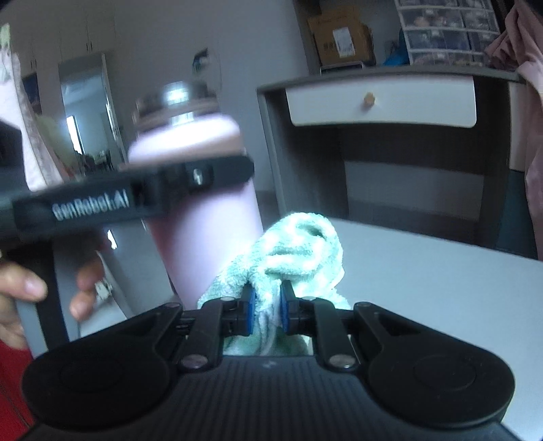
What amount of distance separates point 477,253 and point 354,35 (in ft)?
3.62

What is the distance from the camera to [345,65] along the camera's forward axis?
3.196ft

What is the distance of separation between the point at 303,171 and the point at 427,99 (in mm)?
666

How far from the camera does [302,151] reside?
107.5 cm

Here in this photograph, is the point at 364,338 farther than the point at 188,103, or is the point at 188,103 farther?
the point at 188,103

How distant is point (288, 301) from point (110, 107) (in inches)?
180.68

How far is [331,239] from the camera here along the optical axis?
0.423ft

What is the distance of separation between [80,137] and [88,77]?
105.3cm

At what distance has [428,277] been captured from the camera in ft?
0.72

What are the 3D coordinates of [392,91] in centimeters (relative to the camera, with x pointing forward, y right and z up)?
(53.9, 32.1, 35.2)

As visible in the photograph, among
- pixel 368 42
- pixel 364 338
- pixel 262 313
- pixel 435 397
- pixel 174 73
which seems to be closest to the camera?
pixel 435 397

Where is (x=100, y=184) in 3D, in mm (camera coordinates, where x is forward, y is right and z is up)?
(77, -62, 15)

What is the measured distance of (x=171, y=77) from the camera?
212.9cm

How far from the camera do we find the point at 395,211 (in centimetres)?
132.6

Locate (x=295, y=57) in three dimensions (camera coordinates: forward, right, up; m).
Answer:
(1.287, 0.154, 1.025)

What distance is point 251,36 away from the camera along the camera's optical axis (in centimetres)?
139.0

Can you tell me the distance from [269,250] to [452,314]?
0.18m

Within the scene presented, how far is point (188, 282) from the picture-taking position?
0.16 metres

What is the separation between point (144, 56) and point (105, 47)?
1.26m

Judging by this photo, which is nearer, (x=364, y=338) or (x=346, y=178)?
(x=364, y=338)

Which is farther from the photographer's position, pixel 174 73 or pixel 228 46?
pixel 174 73

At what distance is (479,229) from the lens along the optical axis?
90.9cm

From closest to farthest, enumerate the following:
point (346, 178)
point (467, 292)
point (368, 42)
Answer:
point (467, 292), point (368, 42), point (346, 178)
